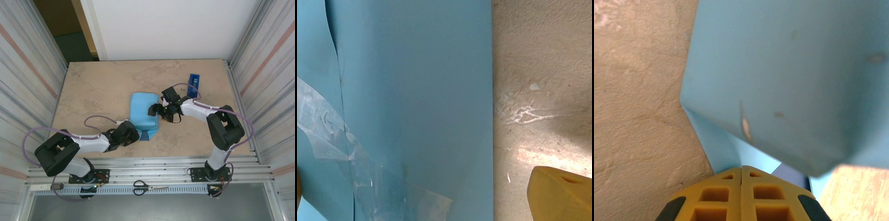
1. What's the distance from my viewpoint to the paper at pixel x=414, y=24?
4.3 in
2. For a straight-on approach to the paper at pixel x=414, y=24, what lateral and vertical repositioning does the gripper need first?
left 0.0 in; up 1.8 in
